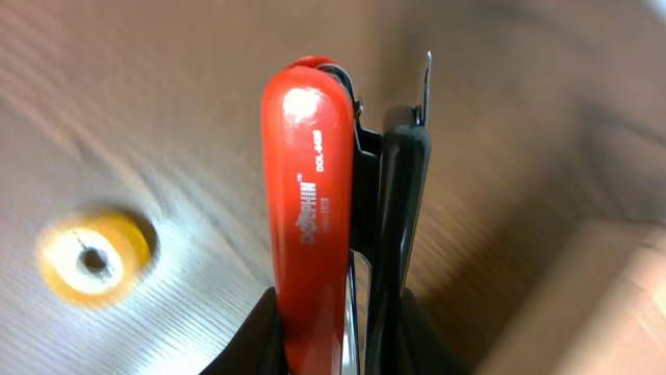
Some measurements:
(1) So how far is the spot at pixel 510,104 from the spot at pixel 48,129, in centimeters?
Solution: 31.4 centimeters
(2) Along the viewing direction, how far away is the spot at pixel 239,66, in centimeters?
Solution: 22.0 centimeters
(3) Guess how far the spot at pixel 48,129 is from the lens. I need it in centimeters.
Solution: 21.0 centimeters
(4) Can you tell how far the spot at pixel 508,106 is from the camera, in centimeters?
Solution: 24.9 centimeters
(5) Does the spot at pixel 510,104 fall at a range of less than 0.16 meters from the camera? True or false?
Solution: false
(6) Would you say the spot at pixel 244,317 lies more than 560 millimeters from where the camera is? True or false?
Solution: false
